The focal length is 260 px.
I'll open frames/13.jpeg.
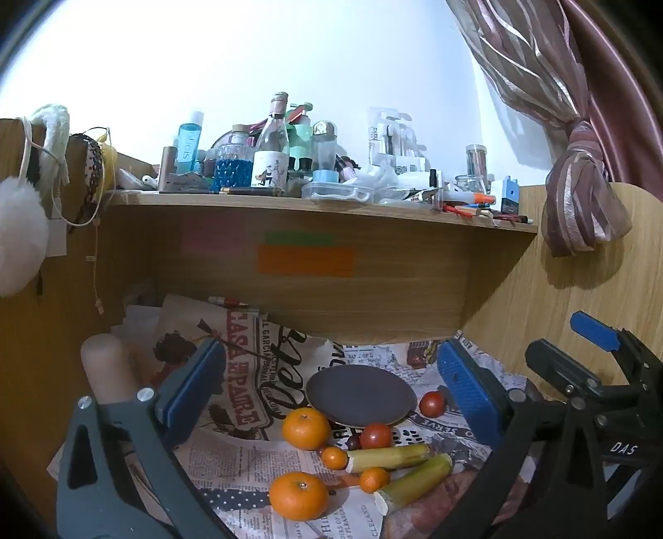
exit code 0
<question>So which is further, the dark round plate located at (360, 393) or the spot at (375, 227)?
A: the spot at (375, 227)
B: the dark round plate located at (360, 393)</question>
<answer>A: the spot at (375, 227)</answer>
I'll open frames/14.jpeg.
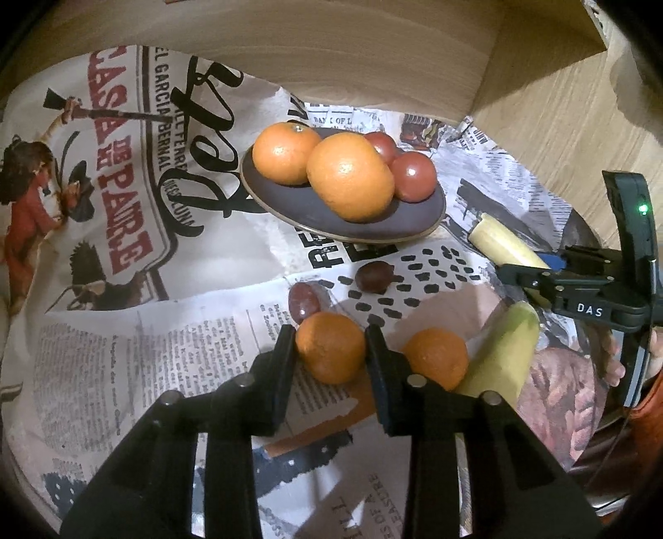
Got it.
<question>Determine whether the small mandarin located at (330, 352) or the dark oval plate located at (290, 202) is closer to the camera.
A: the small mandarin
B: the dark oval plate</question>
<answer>A: the small mandarin</answer>
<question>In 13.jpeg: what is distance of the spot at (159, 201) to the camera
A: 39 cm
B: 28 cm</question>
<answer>B: 28 cm</answer>
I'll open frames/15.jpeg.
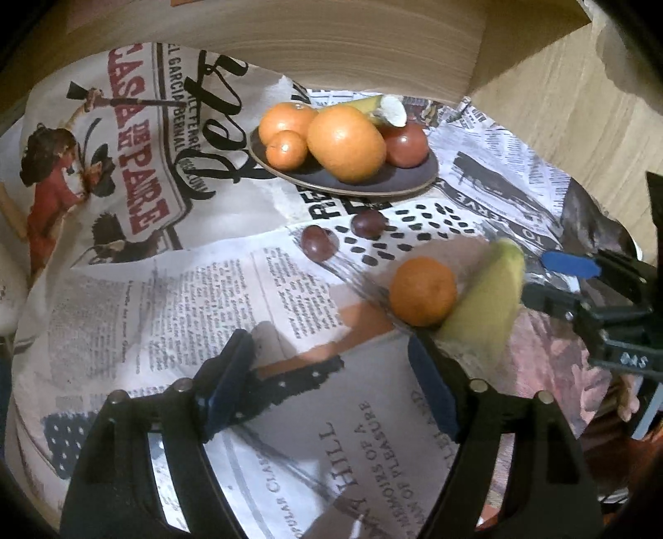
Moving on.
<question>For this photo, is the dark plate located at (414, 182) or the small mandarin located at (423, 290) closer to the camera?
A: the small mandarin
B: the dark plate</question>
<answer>A: the small mandarin</answer>
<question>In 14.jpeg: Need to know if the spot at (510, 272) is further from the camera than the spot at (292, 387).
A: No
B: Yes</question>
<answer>B: Yes</answer>
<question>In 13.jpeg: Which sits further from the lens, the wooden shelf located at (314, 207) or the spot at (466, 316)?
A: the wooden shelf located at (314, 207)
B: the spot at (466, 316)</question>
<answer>B: the spot at (466, 316)</answer>
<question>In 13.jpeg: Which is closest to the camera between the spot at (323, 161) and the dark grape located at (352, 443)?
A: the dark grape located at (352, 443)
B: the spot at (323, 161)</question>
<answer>A: the dark grape located at (352, 443)</answer>
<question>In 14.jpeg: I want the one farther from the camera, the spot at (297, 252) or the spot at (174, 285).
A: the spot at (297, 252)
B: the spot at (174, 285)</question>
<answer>A: the spot at (297, 252)</answer>
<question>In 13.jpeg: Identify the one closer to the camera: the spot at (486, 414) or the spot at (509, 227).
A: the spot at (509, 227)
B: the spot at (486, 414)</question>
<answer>B: the spot at (486, 414)</answer>
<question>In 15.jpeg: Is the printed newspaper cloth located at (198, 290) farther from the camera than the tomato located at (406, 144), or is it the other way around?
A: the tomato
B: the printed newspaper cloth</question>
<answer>A: the tomato</answer>
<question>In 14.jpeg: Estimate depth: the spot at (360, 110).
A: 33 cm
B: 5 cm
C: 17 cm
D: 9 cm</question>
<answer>A: 33 cm</answer>
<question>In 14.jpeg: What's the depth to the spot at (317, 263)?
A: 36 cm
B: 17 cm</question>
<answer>B: 17 cm</answer>
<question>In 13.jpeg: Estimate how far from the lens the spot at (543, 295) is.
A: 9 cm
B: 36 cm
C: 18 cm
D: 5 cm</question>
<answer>B: 36 cm</answer>
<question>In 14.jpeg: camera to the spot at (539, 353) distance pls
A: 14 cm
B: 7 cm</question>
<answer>A: 14 cm</answer>
